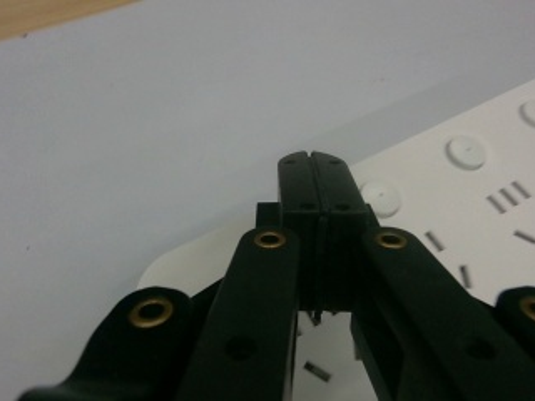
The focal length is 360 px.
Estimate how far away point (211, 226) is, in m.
0.155
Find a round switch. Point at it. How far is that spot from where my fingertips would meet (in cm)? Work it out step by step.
Where the fingertips would meet: at (300, 184), depth ≈ 10.8 cm
Round switch: at (382, 197), depth ≈ 13.0 cm
Ahead = object depth - fingertip depth = 13.0 - 10.8 = 2.2 cm
Right of the fingertips ≈ 3.0 cm
Down from the fingertips ≈ 0.4 cm
Distance = sqrt(ahead^2 + right^2 + down^2) = sqrt(2.2^2 + 3.0^2 + 0.4^2) = 3.7 cm
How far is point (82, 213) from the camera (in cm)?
15.6
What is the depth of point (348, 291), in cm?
8.7
